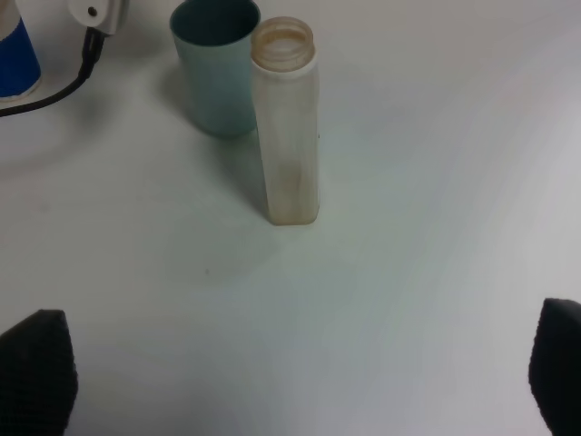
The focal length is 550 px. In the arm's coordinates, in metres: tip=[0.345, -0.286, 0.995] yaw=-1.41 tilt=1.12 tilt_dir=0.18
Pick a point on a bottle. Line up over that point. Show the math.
Bottle: at (289, 136)
Spot straight below the gripper: below the picture
Gap right in the picture ~ -0.001 m
Gap up in the picture ~ 0.205 m
Picture right, in the arm's axes = (cos(yaw), sin(yaw)) = (cos(-1.41), sin(-1.41)) = (0.160, -0.987)
Picture up, in the arm's axes = (-sin(yaw), cos(yaw)) = (0.987, 0.160)
Move = gap right * picture right + gap up * picture up = -0.001 * (0.160, -0.987) + 0.205 * (0.987, 0.160) = (0.202, 0.034) m
Target = tip + move = (0.345, -0.286) + (0.202, 0.034) = (0.547, -0.252) m
Length of the move = sqrt(0.202**2 + 0.034**2) = 0.205 m
Lined up before moving (within 0.02 m)? 0.205 >= 0.02, so no
